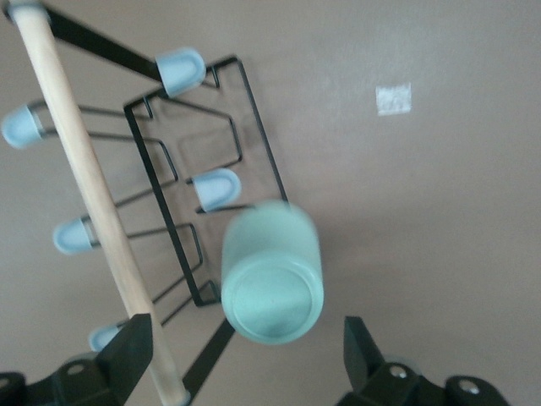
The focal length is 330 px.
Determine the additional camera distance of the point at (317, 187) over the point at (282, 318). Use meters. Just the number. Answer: 0.128
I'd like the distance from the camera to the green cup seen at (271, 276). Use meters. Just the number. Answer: 0.189
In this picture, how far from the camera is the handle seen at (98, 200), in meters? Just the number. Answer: 0.168
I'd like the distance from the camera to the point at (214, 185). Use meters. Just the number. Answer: 0.182
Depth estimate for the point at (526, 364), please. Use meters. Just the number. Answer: 0.304
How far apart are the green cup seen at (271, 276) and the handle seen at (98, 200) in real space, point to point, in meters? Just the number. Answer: 0.102
